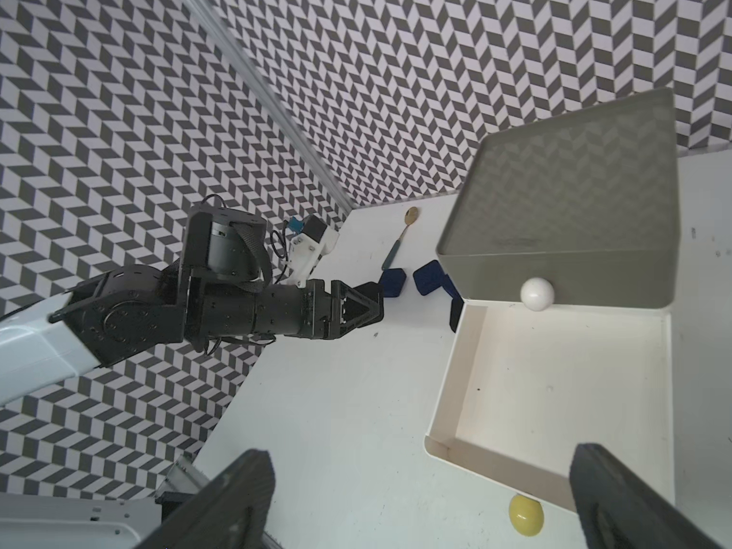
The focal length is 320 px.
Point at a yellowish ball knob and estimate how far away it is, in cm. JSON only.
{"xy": [525, 509], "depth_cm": 26.2}
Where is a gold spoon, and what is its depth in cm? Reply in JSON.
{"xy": [413, 210], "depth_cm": 74.1}
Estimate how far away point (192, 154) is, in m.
0.665
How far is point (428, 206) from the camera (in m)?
0.747
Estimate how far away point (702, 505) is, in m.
0.282
